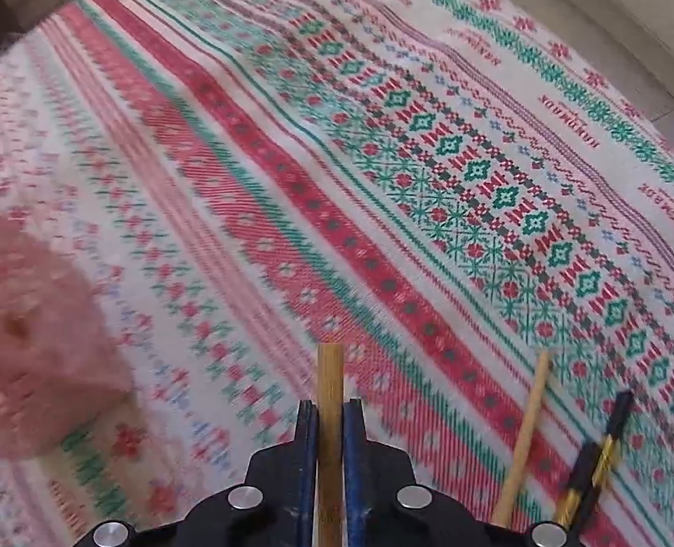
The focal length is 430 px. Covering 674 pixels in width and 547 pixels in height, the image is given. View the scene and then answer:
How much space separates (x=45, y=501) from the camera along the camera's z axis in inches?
5.70

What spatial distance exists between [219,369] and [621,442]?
0.551 ft

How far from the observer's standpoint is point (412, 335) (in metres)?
0.161

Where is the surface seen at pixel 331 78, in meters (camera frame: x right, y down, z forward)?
(-0.003, -0.102, 0.209)

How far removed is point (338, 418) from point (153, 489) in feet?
0.314

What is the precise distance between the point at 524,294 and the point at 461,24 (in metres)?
0.172

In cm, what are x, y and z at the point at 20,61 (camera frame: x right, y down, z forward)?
(-25.1, -17.7, 24.7)

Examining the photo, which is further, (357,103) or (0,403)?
(357,103)

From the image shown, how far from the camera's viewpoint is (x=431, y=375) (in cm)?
15.6

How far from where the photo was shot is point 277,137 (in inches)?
7.76

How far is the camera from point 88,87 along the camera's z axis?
0.220 m

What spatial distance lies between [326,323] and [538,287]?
0.291ft

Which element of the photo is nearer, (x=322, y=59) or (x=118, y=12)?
(x=322, y=59)

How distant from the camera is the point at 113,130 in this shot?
0.667 feet

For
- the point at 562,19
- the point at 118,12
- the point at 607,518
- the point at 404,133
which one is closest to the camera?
the point at 607,518

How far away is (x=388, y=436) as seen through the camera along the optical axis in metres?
0.149

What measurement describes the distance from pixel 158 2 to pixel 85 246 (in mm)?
193

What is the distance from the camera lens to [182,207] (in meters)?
0.188

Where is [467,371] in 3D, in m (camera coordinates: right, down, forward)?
(0.050, 0.037, 0.156)

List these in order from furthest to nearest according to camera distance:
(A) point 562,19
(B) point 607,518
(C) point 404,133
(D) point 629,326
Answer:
(A) point 562,19
(C) point 404,133
(D) point 629,326
(B) point 607,518

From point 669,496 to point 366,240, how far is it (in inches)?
7.07

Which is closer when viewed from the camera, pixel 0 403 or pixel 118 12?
pixel 0 403

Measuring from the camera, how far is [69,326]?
0.138 meters
